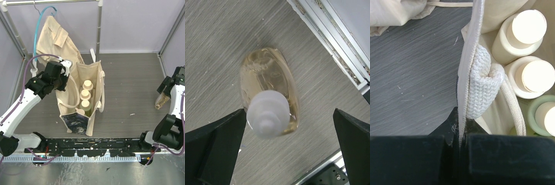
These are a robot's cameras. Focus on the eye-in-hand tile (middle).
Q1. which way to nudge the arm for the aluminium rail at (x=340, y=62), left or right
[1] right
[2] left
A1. 1

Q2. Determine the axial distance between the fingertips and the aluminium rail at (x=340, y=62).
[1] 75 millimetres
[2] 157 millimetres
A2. 2

